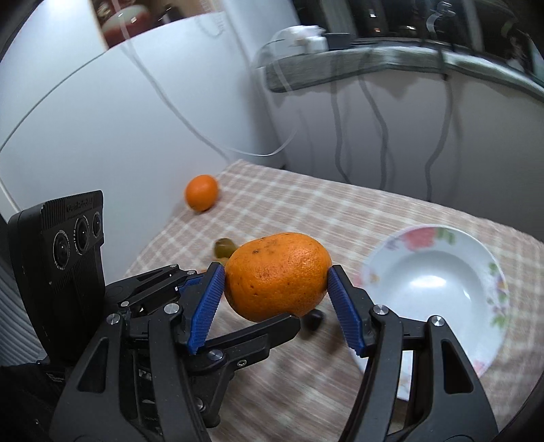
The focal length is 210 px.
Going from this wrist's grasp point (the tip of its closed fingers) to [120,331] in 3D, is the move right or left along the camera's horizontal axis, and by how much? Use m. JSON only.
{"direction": "left", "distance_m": 0.060}

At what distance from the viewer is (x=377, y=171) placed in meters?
0.468

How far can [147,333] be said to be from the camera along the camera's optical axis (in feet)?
0.204

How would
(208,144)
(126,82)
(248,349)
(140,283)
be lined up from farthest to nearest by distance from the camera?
(208,144), (126,82), (140,283), (248,349)

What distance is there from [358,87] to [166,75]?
39.6 cm

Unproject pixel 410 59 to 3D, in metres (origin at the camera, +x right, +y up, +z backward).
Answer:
(0.236, 0.269, -0.226)

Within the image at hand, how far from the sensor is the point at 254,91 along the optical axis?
500 mm

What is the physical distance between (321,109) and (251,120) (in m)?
0.191

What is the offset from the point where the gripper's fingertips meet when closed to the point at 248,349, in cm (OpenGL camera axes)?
(-1.2, -2.2, 5.2)

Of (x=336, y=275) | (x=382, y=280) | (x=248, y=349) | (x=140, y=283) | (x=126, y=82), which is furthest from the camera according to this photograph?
(x=126, y=82)

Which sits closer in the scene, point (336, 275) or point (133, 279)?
point (336, 275)

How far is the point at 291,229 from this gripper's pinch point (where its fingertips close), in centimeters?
17.0

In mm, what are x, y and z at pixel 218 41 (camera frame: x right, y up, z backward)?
(-134, 424, -367)

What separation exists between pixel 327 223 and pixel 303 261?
0.181 metres

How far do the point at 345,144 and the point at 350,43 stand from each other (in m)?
0.256

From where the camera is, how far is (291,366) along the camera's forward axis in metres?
0.167

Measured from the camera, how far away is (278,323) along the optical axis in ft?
0.295

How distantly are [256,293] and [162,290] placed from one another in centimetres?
7.9

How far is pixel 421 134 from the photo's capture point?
324 mm

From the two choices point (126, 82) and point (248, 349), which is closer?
point (248, 349)

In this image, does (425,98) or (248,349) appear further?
(425,98)

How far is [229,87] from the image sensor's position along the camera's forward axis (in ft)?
1.448

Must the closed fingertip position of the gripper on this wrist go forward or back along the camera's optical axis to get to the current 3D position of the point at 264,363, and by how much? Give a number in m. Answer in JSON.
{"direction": "forward", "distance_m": 0.046}

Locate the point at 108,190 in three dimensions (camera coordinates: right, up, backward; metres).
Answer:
(-0.316, 0.046, -0.306)

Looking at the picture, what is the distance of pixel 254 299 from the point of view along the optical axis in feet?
0.341

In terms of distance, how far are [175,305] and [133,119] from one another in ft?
1.290

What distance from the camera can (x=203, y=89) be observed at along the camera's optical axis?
1.297ft
